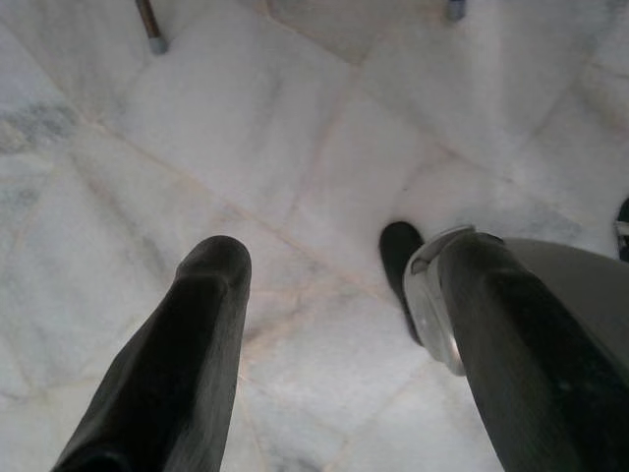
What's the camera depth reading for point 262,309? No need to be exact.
approx. 0.63 meters
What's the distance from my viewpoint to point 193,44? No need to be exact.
approx. 0.62 meters
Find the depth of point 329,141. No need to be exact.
approx. 0.60 meters
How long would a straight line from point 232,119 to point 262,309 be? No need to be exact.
approx. 0.30 meters
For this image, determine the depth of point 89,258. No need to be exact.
approx. 0.67 meters
